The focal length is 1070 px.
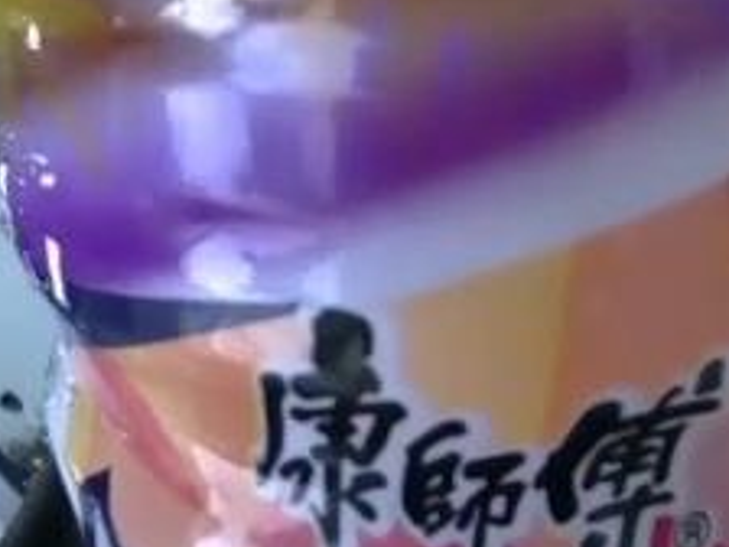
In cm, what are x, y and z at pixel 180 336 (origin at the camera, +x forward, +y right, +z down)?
(6.2, -1.1, 0.4)

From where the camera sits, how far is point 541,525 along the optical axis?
0.204 feet

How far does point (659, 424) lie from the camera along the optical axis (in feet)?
0.20

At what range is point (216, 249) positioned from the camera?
59 mm

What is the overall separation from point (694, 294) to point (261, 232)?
2.3 cm

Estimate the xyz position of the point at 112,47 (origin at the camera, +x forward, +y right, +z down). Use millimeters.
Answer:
(58, -13, -12)

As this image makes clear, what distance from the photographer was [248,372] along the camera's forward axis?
6.1cm

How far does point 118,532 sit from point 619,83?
0.147 ft

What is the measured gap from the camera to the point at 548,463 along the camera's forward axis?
6.1cm

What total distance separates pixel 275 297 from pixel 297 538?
1.6 cm

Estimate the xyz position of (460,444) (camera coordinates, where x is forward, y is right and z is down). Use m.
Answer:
(0.060, 0.005, 0.010)

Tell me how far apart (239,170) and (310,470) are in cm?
1.8

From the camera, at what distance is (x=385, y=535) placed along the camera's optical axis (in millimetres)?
63

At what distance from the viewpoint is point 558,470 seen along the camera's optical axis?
0.06 metres

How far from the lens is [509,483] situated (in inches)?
2.40

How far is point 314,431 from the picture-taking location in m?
0.06
